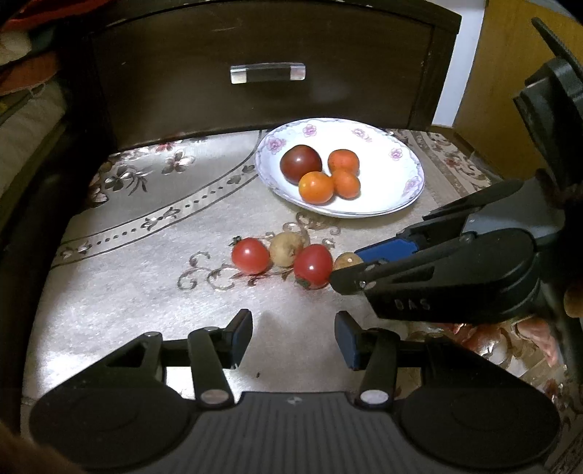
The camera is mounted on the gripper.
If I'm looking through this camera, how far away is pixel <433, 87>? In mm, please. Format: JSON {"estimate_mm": 321}
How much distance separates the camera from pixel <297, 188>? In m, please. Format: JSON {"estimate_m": 0.27}
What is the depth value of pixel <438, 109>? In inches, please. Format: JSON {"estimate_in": 30}
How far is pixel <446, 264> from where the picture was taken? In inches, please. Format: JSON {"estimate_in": 4}
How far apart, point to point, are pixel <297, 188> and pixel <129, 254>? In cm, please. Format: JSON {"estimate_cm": 18}
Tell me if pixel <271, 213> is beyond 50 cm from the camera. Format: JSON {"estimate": false}
